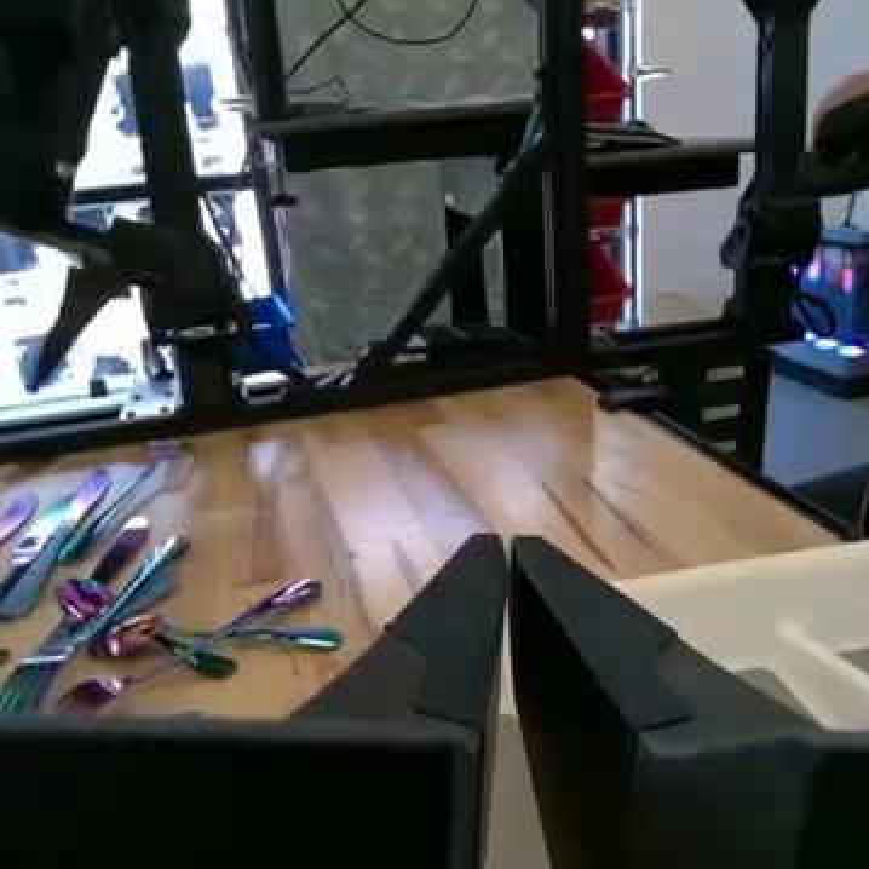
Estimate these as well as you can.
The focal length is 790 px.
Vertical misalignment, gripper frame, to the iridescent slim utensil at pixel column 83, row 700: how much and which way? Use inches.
down: 7.5 inches

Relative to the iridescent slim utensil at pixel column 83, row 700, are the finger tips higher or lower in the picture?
higher

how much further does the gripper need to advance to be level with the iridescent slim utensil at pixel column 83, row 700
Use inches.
8.4 inches

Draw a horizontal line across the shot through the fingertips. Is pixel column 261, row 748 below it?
yes

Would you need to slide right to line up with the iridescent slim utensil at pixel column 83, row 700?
no

